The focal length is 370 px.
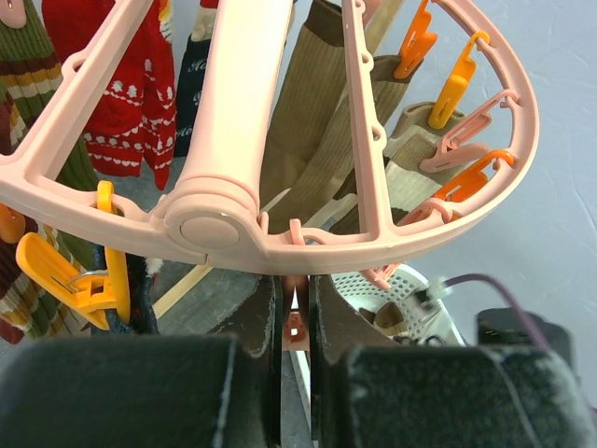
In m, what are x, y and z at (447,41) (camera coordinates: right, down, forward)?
(0.213, -0.273, 0.538)

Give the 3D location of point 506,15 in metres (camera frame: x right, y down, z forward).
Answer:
(0.265, -0.276, 0.474)

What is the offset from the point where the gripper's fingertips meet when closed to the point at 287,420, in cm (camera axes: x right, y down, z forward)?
(-1.8, 22.2, 30.1)

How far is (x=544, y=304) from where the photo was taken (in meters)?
0.55

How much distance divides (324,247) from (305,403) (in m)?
0.41

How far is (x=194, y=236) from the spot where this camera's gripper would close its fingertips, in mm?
56

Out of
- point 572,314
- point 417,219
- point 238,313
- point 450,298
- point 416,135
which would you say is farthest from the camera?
point 450,298

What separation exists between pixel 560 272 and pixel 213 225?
1.887 feet

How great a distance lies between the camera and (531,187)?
51.3 cm

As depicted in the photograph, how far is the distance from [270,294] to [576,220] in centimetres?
53.2

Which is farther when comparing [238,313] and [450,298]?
[450,298]

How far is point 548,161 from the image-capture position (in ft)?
1.60

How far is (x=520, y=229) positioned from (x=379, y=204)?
0.50m

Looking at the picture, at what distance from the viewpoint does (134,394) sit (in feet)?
0.10

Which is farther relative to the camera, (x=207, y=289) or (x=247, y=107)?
(x=207, y=289)

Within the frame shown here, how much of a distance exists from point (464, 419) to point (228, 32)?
0.469ft

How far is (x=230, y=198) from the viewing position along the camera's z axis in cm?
10.3

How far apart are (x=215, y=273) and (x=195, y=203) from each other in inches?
17.68

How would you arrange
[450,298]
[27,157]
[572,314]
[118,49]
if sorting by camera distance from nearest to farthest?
[27,157], [118,49], [572,314], [450,298]

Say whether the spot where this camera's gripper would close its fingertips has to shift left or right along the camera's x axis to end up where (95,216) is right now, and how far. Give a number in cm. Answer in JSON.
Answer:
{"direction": "left", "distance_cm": 5.9}

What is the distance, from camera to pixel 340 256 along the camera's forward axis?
117mm

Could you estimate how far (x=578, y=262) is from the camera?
0.50 m

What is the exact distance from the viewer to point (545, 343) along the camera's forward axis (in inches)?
10.75

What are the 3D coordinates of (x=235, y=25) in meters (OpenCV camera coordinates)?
(-0.026, -0.075, 0.137)

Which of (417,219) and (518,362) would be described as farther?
(417,219)

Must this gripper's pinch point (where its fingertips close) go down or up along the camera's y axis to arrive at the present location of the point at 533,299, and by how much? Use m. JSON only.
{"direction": "down", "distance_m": 0.094}

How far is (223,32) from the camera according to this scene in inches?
5.31
